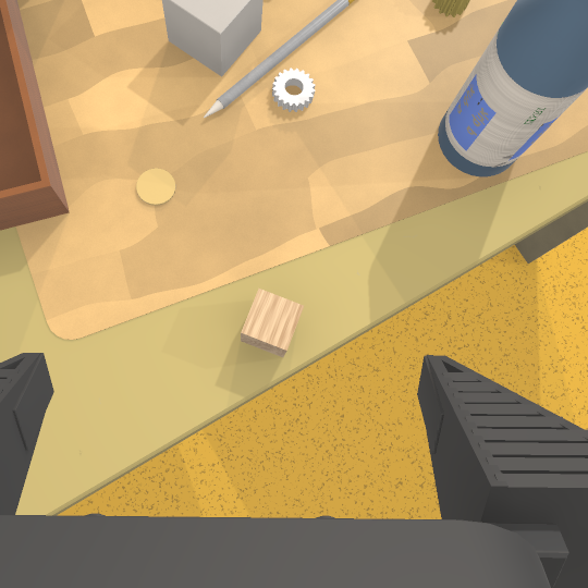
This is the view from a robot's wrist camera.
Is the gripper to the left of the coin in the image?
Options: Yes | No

No

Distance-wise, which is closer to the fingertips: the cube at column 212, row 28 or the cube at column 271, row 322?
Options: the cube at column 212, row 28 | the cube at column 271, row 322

the cube at column 271, row 322

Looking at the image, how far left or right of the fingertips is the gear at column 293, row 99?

right: 0.7 inches

